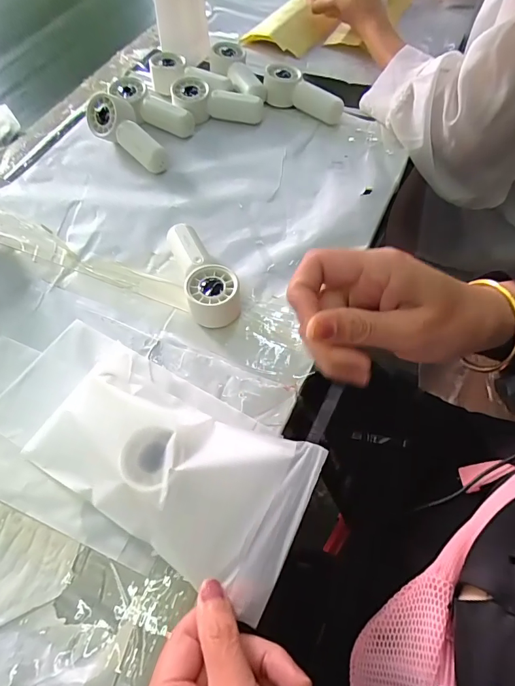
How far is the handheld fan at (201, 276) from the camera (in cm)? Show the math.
Opposite edges: (184, 223), (218, 328)
True size ≈ 10.2 cm
Apparent size = sqrt((218 - 184)^2 + (328 - 223)^2) = 110 px
Focal length ≈ 410 px
Distance = focal length * true size / apparent size = 410 * 10.2 / 110 = 38.0 cm
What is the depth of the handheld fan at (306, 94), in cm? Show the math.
Opposite edges: (263, 80), (343, 107)
True size ≈ 10.7 cm
Apparent size = sqrt((343 - 263)^2 + (107 - 80)^2) = 84 px
Distance = focal length * true size / apparent size = 410 * 10.7 / 84 = 52.2 cm
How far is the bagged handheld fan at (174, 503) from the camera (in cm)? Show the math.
Opposite edges: (68, 395), (289, 552)
True size ≈ 18.8 cm
Apparent size = sqrt((289 - 68)^2 + (552 - 395)^2) = 271 px
Distance = focal length * true size / apparent size = 410 * 18.8 / 271 = 28.4 cm
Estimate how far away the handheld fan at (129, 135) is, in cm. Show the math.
Opposite edges: (88, 103), (167, 156)
True size ≈ 10.8 cm
Apparent size = sqrt((167 - 88)^2 + (156 - 103)^2) = 95 px
Distance = focal length * true size / apparent size = 410 * 10.8 / 95 = 46.6 cm
